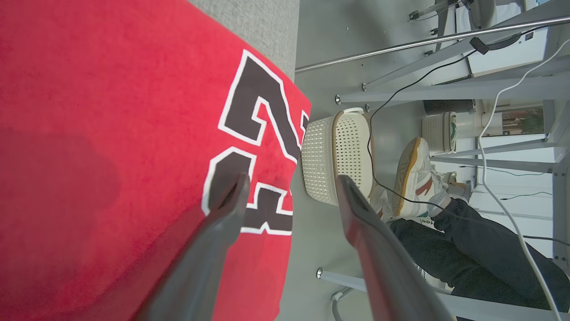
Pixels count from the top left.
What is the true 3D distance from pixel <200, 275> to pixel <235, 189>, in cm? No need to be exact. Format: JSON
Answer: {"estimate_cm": 4}
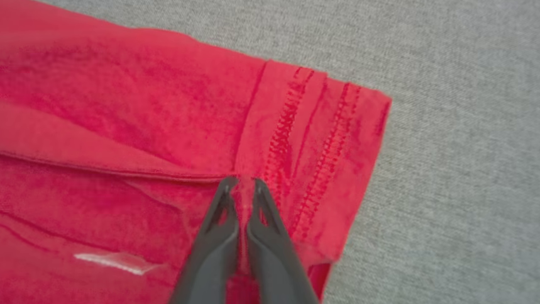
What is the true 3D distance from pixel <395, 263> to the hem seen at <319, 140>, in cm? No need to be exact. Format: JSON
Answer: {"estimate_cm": 5}
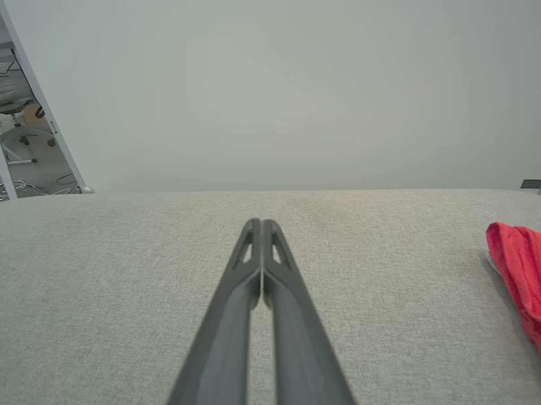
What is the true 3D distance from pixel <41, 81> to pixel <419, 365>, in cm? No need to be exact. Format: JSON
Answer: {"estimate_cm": 97}
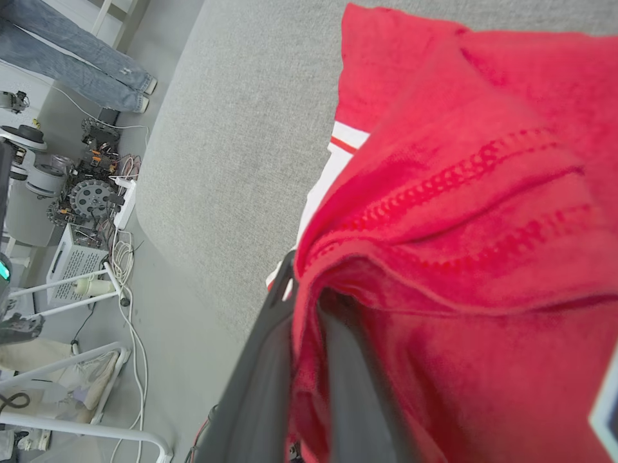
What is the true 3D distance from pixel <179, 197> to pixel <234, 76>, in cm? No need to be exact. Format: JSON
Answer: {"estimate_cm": 13}
